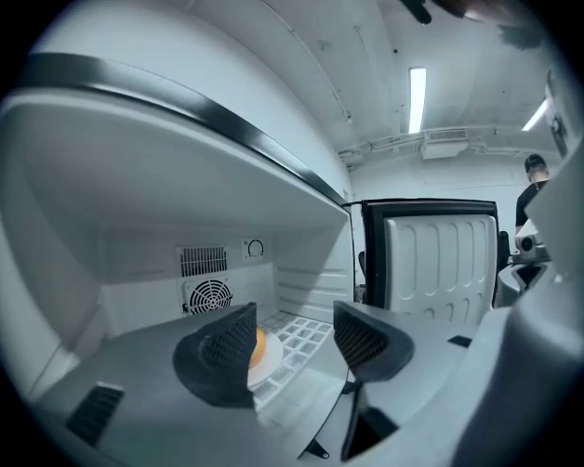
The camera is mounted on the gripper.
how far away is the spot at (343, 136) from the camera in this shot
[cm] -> ~216.5 cm
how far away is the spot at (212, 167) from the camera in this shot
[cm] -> ~7.7 cm
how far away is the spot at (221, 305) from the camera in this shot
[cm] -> ~23.5 cm
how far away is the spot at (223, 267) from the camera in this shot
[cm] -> ~26.0 cm
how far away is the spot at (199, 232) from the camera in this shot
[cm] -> ~22.8 cm
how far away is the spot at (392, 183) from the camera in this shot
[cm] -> ~256.5 cm
